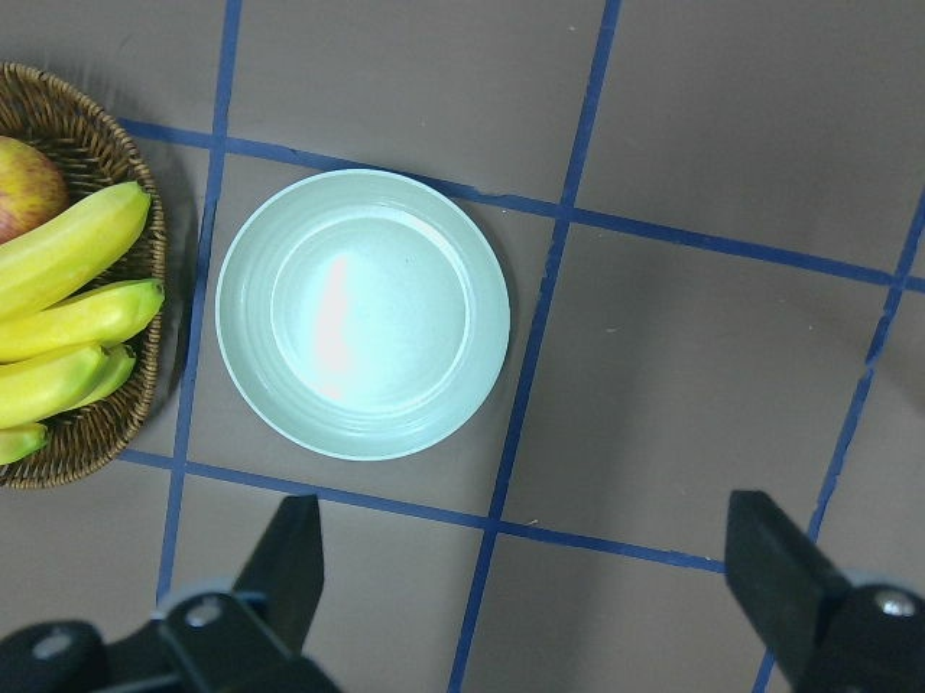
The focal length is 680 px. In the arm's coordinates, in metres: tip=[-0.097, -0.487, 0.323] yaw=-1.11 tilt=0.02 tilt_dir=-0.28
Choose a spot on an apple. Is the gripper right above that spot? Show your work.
Apple: pixel (33, 191)
Going straight down, the gripper lands at: (494, 316)
Error right in the picture ≈ -0.274 m
Error up in the picture ≈ 0.087 m
Picture right, in the arm's axes = (cos(yaw), sin(yaw)) = (cos(-1.11), sin(-1.11)) = (0.445, -0.896)
Picture up, in the arm's axes = (-sin(yaw), cos(yaw)) = (0.896, 0.445)
Move = error right × picture right + error up × picture up = -0.274 × (0.445, -0.896) + 0.087 × (0.896, 0.445) = (-0.044, 0.284) m
Target = tip + move = (-0.097, -0.487) + (-0.044, 0.284) = (-0.141, -0.203) m
Distance to move = √((-0.044)² + 0.284²) = 0.287 m
Lined up (within 0.02 m)? 0.287 ≥ 0.02, so no
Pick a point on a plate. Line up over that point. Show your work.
Plate: pixel (364, 311)
Going straight down, the gripper lands at: (494, 316)
Error right in the picture ≈ -0.090 m
Error up in the picture ≈ 0.003 m
Picture right, in the arm's axes = (cos(yaw), sin(yaw)) = (cos(-1.11), sin(-1.11)) = (0.445, -0.896)
Picture up, in the arm's axes = (-sin(yaw), cos(yaw)) = (0.896, 0.445)
Move = error right × picture right + error up × picture up = -0.090 × (0.445, -0.896) + 0.003 × (0.896, 0.445) = (-0.037, 0.082) m
Target = tip + move = (-0.097, -0.487) + (-0.037, 0.082) = (-0.134, -0.405) m
Distance to move = √((-0.037)² + 0.082²) = 0.090 m
Lined up before the move (within 0.02 m)? 0.090 ≥ 0.02, so no
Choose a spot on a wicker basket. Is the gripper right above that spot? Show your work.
Wicker basket: pixel (46, 114)
Going straight down, the gripper lands at: (494, 316)
Error right in the picture ≈ -0.288 m
Error up in the picture ≈ 0.136 m
Picture right, in the arm's axes = (cos(yaw), sin(yaw)) = (cos(-1.11), sin(-1.11)) = (0.445, -0.896)
Picture up, in the arm's axes = (-sin(yaw), cos(yaw)) = (0.896, 0.445)
Move = error right × picture right + error up × picture up = -0.288 × (0.445, -0.896) + 0.136 × (0.896, 0.445) = (-0.006, 0.319) m
Target = tip + move = (-0.097, -0.487) + (-0.006, 0.319) = (-0.103, -0.168) m
Distance to move = √((-0.006)² + 0.319²) = 0.319 m
Lined up (within 0.02 m)? 0.319 ≥ 0.02, so no
